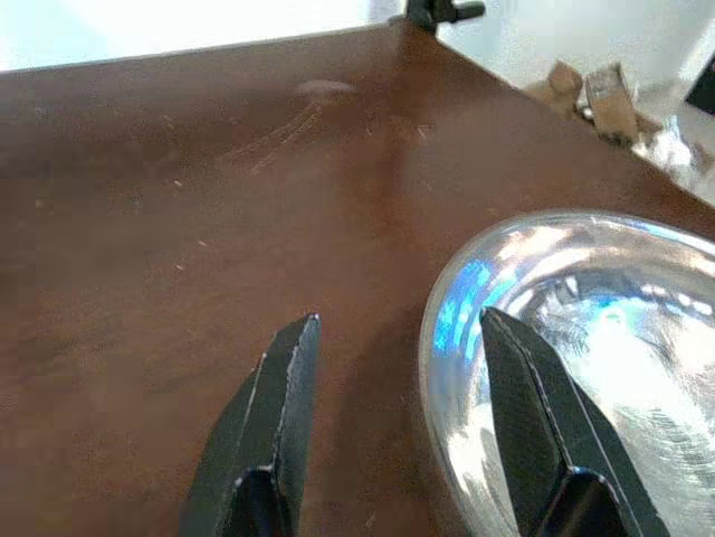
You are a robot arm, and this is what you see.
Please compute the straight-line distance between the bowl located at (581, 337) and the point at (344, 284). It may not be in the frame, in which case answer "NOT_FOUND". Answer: ~0.123 metres
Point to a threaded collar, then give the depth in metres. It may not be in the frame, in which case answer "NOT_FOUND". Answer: NOT_FOUND
